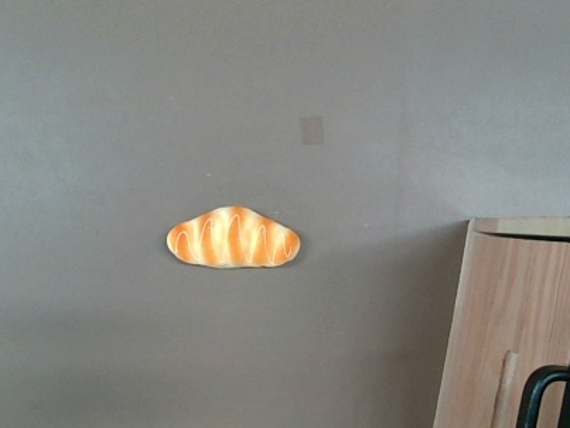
Tell me the distance from the viewpoint to pixel (17,91). A rough figure will do.
59 cm

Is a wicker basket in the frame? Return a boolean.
false

How far away from the viewer does pixel (327,408) sit? A rough figure will do.
58 cm

